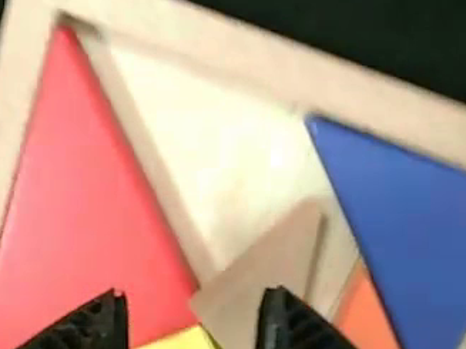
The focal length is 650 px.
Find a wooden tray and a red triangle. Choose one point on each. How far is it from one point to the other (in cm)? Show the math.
Wooden tray: pixel (294, 57), depth: about 13.1 cm
Red triangle: pixel (73, 238), depth: about 14.5 cm
Gap in the image plane: about 6.0 cm
Depth gap = 14.5 - 13.1 = 1.4 cm
Straight-line distance = sqrt(gap in the image plane^2 + depth gap^2) = sqrt(6.0^2 + 1.4^2) = 6.2 cm
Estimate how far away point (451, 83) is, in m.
0.134
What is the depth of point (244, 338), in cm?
14.8
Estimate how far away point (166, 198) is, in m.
0.144
